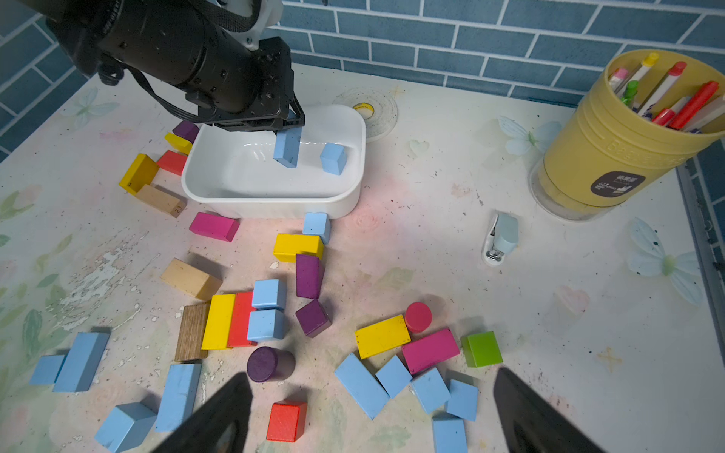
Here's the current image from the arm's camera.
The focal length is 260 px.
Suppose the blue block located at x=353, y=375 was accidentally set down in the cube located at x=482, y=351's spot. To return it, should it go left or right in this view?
left
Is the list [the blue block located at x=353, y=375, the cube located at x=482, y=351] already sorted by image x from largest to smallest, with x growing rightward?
no
